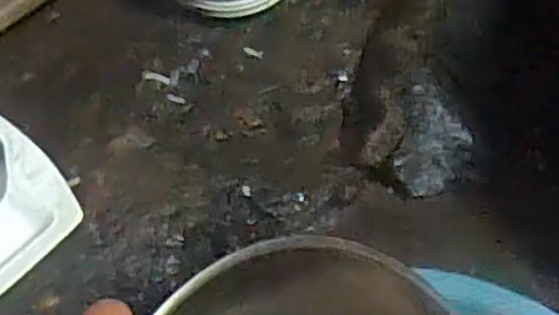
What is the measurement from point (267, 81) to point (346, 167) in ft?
0.413

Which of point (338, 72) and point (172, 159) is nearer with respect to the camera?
point (172, 159)

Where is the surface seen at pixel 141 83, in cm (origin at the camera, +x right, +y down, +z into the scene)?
(-13.7, -7.3, 73.9)

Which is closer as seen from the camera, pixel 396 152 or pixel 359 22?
pixel 396 152

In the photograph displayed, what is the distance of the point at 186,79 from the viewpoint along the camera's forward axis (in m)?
0.756

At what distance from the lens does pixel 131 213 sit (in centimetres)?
66.2

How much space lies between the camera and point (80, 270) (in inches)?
24.89

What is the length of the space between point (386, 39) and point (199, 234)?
0.961 feet

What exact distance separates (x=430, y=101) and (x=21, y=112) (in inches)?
15.40

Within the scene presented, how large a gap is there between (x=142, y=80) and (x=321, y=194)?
21.1 cm

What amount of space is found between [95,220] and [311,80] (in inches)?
10.52

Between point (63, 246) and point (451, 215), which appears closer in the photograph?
point (63, 246)

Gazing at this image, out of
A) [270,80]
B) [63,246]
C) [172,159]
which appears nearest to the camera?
[63,246]

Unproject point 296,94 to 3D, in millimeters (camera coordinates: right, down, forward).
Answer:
(17, -64, 763)

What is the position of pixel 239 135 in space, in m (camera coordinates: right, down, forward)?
(-0.039, -0.022, 0.731)

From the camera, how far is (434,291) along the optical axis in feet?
1.711

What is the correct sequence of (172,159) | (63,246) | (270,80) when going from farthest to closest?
(270,80), (172,159), (63,246)

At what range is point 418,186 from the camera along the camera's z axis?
0.721 m

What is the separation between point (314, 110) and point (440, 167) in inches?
5.40

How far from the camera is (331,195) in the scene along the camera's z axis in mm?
713

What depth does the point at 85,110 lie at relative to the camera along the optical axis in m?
0.701

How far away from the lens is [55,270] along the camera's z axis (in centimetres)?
62.7

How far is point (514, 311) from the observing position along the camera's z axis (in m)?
0.521
